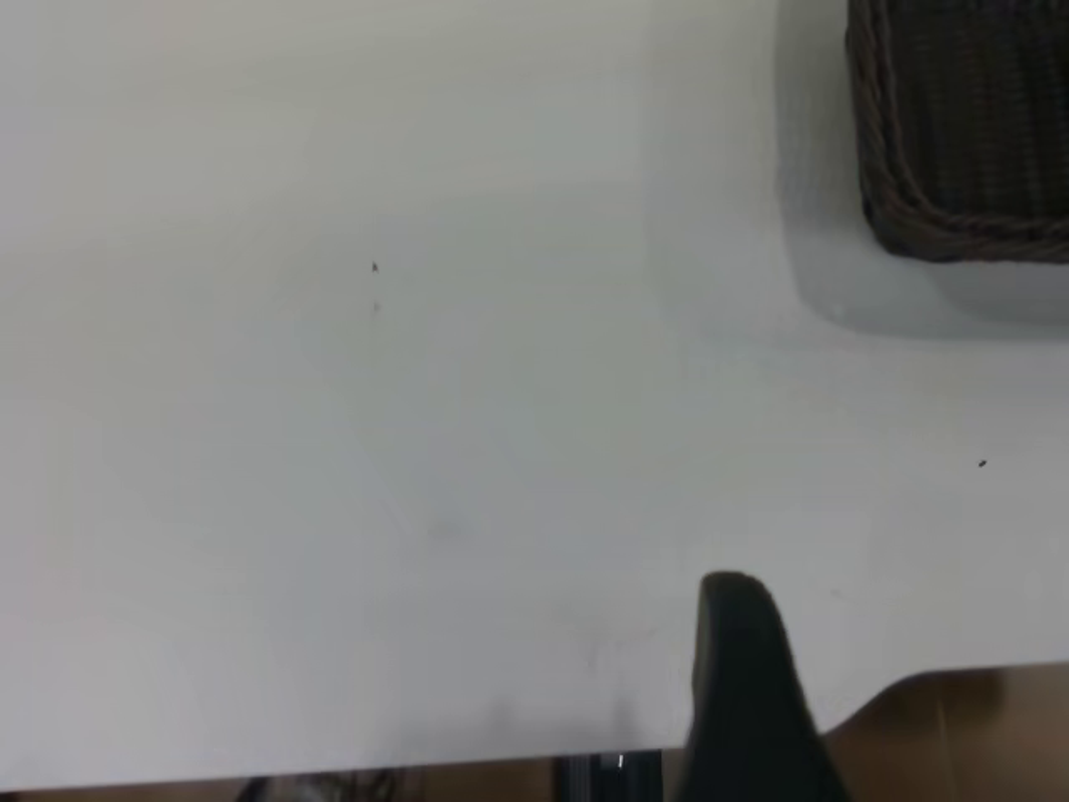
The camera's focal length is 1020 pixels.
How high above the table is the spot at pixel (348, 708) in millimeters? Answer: 0 millimeters
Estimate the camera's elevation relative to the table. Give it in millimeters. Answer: 464 millimeters
